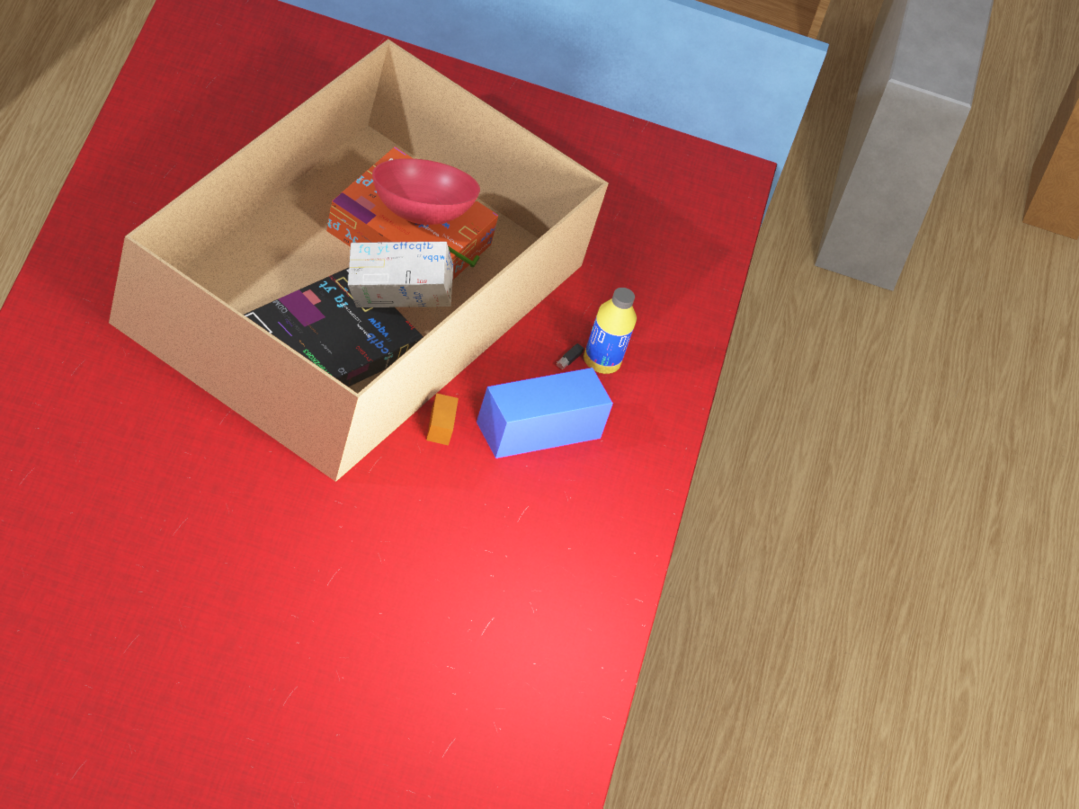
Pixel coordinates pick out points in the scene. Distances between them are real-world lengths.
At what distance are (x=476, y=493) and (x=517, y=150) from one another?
573 mm

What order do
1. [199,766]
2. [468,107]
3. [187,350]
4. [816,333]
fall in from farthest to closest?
[816,333]
[468,107]
[187,350]
[199,766]

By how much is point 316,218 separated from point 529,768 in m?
0.987

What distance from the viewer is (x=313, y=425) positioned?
4531 millimetres

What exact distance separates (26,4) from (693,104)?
1.616m

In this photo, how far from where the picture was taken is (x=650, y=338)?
488.7cm

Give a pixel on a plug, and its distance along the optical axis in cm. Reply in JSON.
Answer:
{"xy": [570, 356], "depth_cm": 480.9}

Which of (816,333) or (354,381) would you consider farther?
(816,333)

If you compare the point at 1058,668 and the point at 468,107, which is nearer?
the point at 468,107

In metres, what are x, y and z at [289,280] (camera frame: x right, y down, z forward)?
(-0.355, -0.177, 4.800)

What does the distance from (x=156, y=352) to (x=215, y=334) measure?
134 millimetres

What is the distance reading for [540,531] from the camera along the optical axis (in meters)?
4.588

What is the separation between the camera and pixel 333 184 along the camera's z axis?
16.246 feet

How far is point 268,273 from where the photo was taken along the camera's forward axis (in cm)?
479.9

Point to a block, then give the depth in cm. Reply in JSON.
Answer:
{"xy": [442, 419], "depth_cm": 464.4}

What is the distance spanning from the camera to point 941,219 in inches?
251.74

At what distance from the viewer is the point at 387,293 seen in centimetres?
469.9

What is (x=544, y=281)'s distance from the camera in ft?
15.906

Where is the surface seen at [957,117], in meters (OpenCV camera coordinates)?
(0.730, -0.502, 5.914)
